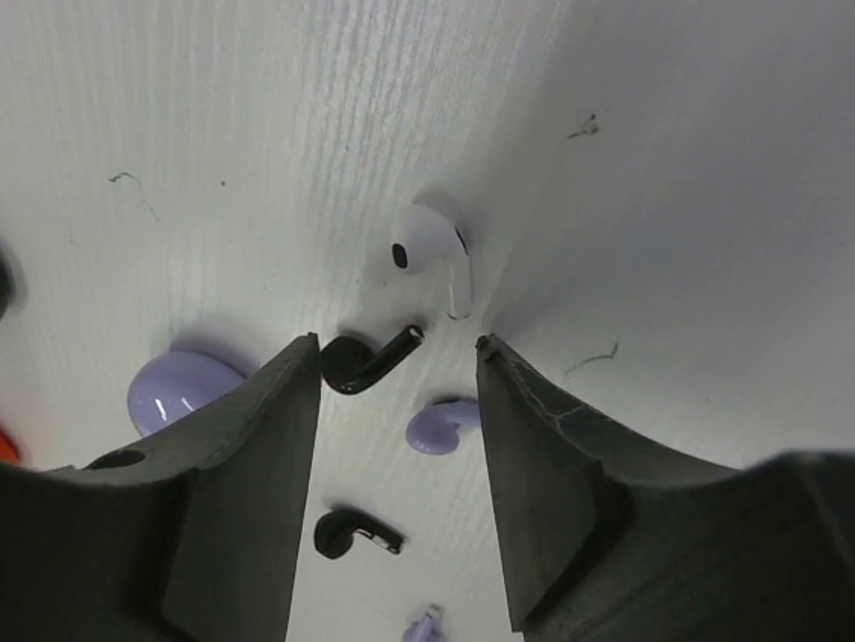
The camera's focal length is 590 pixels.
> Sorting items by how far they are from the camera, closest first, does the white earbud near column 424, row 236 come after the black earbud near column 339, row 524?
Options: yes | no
no
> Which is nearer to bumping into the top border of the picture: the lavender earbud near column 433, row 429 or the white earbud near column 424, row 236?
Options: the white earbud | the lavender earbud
the white earbud
